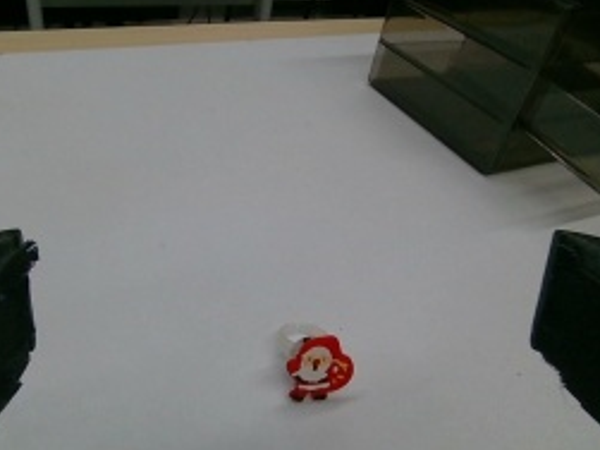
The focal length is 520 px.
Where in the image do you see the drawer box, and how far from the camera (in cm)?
(519, 89), 31.2 cm

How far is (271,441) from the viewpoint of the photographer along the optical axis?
6.93 inches

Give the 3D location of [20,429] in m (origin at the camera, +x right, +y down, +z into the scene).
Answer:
(-0.092, 0.067, 0.159)

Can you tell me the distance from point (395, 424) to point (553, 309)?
0.380 feet

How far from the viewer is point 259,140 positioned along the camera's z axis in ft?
1.082

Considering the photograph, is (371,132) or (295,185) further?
(371,132)

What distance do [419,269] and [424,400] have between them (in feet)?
0.249

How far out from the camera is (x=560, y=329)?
0.090m

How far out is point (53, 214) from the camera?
0.786 feet

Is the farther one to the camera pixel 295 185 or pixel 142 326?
pixel 295 185

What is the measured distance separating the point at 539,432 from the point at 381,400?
61mm

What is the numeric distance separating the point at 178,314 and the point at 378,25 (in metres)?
0.437

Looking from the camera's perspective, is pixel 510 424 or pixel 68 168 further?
pixel 68 168

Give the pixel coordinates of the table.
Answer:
(137, 161)

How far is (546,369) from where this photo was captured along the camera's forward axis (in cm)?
22.7

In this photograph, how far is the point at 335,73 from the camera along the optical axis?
1.426 feet

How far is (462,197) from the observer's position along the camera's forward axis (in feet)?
1.051

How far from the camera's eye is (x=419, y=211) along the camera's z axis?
30.0cm

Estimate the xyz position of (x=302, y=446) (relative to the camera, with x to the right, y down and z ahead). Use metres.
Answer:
(0.001, 0.076, 0.177)

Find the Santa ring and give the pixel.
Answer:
(319,367)
